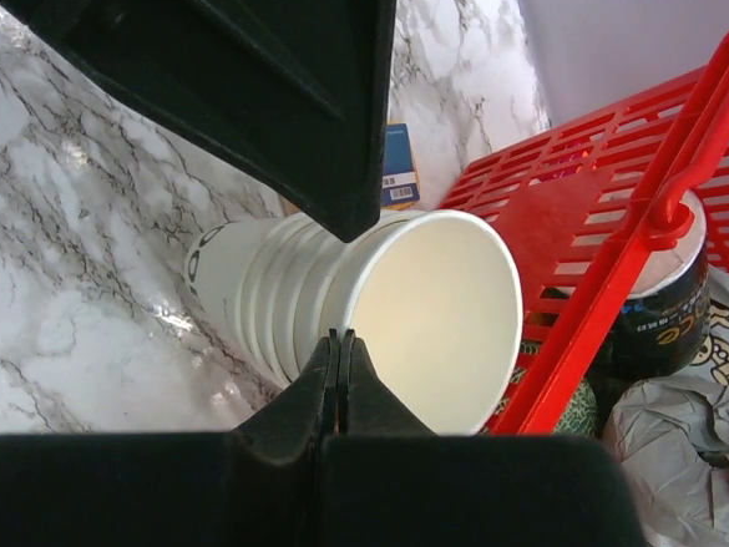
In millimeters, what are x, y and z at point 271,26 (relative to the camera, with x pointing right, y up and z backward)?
(-18, 48, -95)

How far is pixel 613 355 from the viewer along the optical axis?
31.9cm

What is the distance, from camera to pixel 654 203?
20.2 cm

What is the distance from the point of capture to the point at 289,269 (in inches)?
7.20

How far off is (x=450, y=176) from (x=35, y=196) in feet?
1.05

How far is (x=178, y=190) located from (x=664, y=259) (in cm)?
30.5

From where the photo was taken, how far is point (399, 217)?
0.17 m

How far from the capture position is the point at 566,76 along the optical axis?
48.5 centimetres

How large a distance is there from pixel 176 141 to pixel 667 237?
29.4 cm

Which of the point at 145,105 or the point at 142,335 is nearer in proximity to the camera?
the point at 145,105

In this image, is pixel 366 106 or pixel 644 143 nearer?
pixel 366 106

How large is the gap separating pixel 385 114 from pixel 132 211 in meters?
0.26

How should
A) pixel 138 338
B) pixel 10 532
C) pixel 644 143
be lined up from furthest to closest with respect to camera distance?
pixel 138 338 > pixel 644 143 > pixel 10 532

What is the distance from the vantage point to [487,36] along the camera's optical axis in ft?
1.52

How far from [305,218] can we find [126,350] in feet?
0.62

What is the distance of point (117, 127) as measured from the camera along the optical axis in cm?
31.5

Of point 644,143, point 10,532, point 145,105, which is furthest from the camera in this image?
point 644,143

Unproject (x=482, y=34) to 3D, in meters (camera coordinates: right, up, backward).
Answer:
(0.110, 0.223, -0.458)

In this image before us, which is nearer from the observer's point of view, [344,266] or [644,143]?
[344,266]

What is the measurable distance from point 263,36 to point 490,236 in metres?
0.11

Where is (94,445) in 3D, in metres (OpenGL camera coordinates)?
(-0.019, -0.012, -0.034)

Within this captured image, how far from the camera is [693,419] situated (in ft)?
0.91

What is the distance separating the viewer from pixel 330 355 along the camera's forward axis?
12.6 cm
